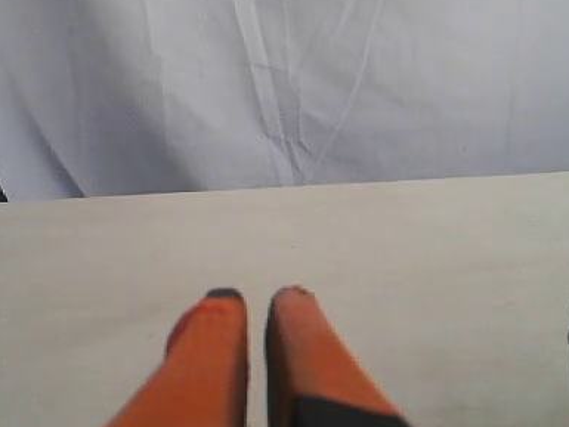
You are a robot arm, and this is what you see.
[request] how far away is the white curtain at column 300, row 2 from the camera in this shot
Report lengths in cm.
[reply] Approx. 70.9 cm
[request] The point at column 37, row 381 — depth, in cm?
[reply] Approx. 44.2 cm
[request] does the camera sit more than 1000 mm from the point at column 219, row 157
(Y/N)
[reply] N
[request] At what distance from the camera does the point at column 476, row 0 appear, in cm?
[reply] Approx. 72.1 cm
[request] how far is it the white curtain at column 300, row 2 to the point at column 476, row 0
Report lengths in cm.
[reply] Approx. 17.6 cm
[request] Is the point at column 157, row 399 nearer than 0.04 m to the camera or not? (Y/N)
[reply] N
